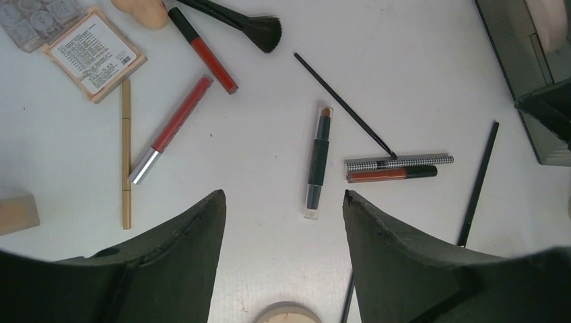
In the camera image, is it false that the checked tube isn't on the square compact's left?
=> No
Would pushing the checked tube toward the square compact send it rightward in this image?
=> No
